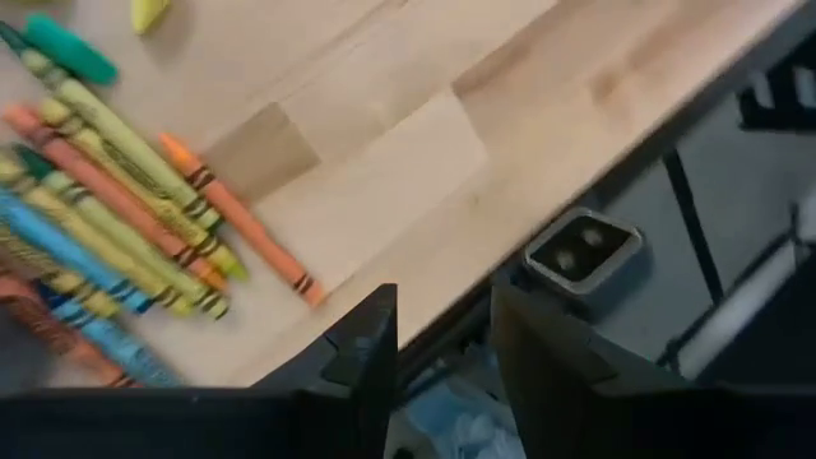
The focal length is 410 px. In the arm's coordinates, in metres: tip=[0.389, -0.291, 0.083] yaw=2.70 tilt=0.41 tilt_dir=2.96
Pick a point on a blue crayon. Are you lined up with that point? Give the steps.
Blue crayon: at (32, 227)
Where the gripper would land: (356, 229)
Gap right in the picture ≈ -0.116 m
Gap up in the picture ≈ 0.012 m
Picture right, in the arm's axes = (cos(yaw), sin(yaw)) = (cos(2.70), sin(2.70)) = (-0.904, 0.427)
Picture up, in the arm's axes = (-sin(yaw), cos(yaw)) = (-0.427, -0.904)
Move = gap right × picture right + gap up × picture up = -0.116 × (-0.904, 0.427) + 0.012 × (-0.427, -0.904) = (0.100, -0.060) m
New position = tip + move = (0.389, -0.291) + (0.100, -0.060) = (0.489, -0.351) m
Distance to move = √(0.100² + (-0.060)²) = 0.117 m
Lined up (within 0.02 m)? 0.117 ≥ 0.02, so no
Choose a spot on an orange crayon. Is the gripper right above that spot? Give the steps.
Orange crayon: at (185, 161)
Where the gripper would land: (356, 229)
Gap right in the picture ≈ -0.067 m
Gap up in the picture ≈ 0.034 m
Picture right, in the arm's axes = (cos(yaw), sin(yaw)) = (cos(2.70), sin(2.70)) = (-0.904, 0.427)
Picture up, in the arm's axes = (-sin(yaw), cos(yaw)) = (-0.427, -0.904)
Move = gap right × picture right + gap up × picture up = -0.067 × (-0.904, 0.427) + 0.034 × (-0.427, -0.904) = (0.046, -0.059) m
New position = tip + move = (0.389, -0.291) + (0.046, -0.059) = (0.435, -0.350) m
Distance to move = √(0.046² + (-0.059)²) = 0.075 m
Lined up (within 0.02 m)? 0.075 ≥ 0.02, so no
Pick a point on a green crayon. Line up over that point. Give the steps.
Green crayon: at (148, 167)
Where the gripper would land: (356, 229)
Gap right in the picture ≈ -0.079 m
Gap up in the picture ≈ 0.031 m
Picture right, in the arm's axes = (cos(yaw), sin(yaw)) = (cos(2.70), sin(2.70)) = (-0.904, 0.427)
Picture up, in the arm's axes = (-sin(yaw), cos(yaw)) = (-0.427, -0.904)
Move = gap right × picture right + gap up × picture up = -0.079 × (-0.904, 0.427) + 0.031 × (-0.427, -0.904) = (0.058, -0.062) m
New position = tip + move = (0.389, -0.291) + (0.058, -0.062) = (0.447, -0.353) m
Distance to move = √(0.058² + (-0.062)²) = 0.085 m
Already lined up (within 0.02 m)? 0.085 ≥ 0.02, so no
